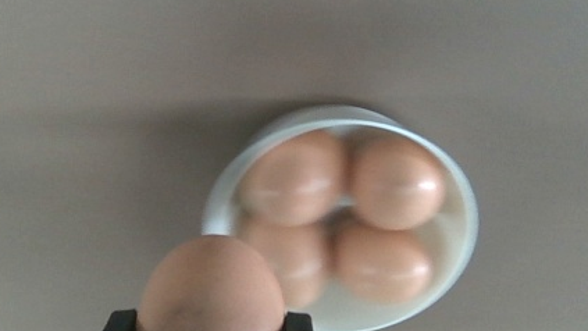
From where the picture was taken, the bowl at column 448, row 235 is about 244 millimetres away.
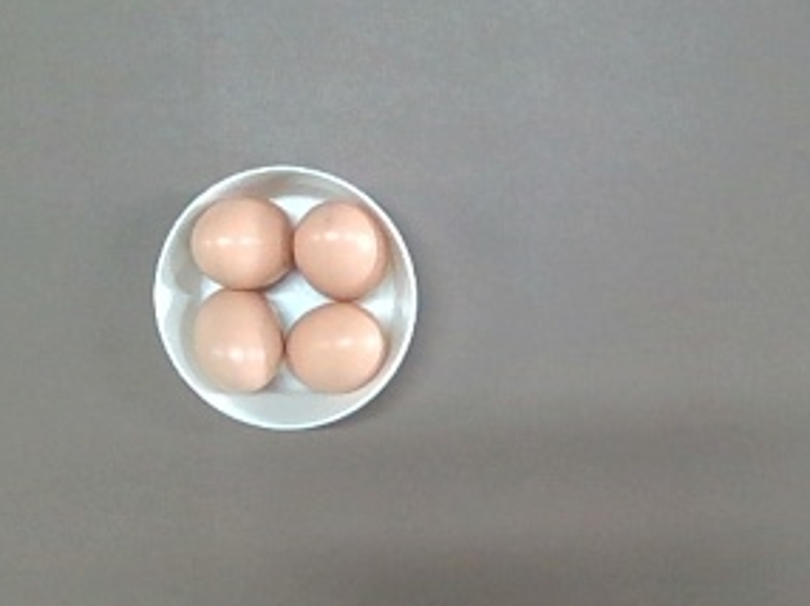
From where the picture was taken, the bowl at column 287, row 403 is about 510 millimetres away.
